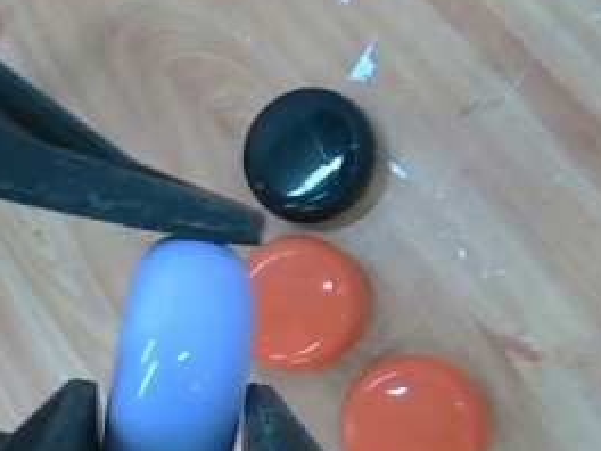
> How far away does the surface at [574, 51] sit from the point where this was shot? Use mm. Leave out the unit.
318
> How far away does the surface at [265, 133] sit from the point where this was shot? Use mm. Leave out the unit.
324
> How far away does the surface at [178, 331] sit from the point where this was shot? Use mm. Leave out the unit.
128
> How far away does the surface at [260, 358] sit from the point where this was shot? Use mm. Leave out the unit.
315
